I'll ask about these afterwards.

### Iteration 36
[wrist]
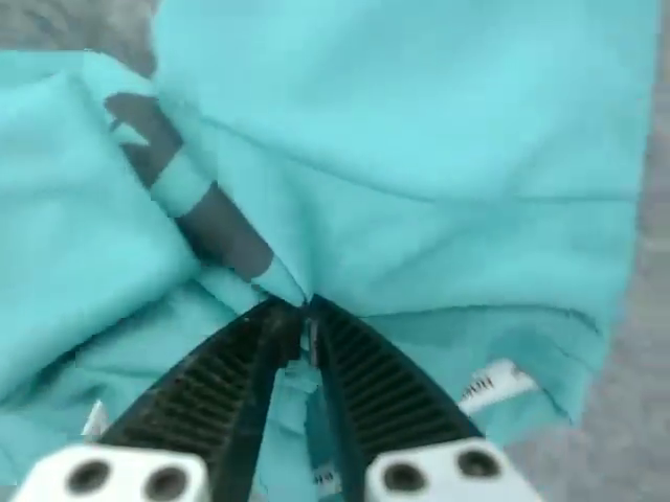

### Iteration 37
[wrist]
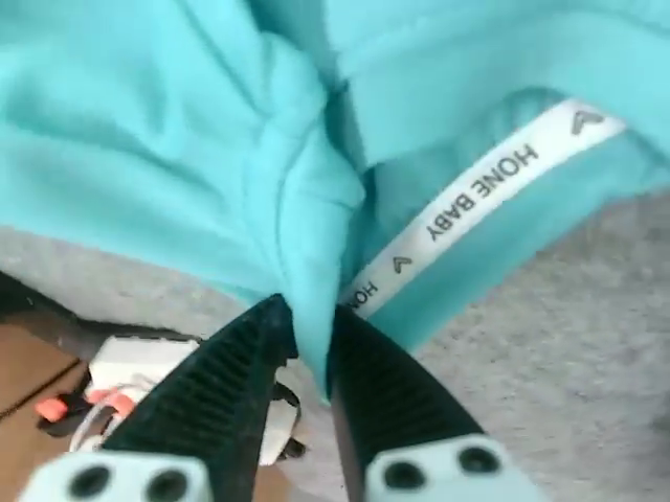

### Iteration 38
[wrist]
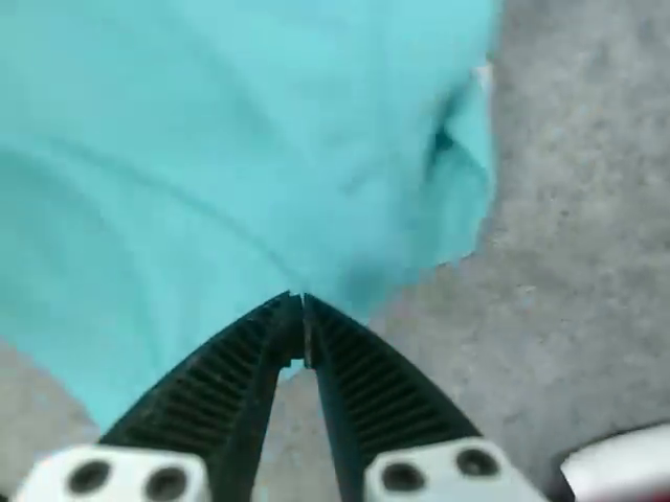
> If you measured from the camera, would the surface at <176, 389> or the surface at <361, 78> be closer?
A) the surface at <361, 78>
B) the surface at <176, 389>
B
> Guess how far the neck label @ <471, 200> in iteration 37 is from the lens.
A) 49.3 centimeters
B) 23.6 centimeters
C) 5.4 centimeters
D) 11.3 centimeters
D
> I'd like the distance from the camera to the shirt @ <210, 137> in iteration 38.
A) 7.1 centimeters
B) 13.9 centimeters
B
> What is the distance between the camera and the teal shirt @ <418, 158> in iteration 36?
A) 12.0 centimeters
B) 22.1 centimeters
A
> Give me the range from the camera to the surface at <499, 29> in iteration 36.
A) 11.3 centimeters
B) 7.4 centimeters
A
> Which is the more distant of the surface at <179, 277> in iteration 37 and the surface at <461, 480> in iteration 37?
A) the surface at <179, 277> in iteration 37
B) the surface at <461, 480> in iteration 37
A
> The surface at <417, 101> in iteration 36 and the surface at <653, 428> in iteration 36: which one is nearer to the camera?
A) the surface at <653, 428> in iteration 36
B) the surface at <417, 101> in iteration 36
B
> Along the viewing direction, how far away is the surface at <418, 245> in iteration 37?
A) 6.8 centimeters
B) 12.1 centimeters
B
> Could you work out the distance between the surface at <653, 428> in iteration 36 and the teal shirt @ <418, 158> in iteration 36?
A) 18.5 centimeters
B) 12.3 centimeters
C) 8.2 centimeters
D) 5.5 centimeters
B
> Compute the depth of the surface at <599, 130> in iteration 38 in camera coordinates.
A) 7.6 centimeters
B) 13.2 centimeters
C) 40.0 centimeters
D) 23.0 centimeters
B
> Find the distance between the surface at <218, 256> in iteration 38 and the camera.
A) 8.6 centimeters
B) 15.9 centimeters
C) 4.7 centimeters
B
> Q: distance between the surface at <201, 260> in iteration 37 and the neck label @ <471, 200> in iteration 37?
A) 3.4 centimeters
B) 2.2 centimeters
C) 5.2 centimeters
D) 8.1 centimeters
D
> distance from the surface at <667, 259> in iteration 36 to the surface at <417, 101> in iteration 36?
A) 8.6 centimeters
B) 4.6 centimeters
A
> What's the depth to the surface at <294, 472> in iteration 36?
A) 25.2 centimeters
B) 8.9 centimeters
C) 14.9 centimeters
C
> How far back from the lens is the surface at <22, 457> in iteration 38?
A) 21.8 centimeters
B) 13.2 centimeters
A
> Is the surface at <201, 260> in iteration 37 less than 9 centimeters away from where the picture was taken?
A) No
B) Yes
A
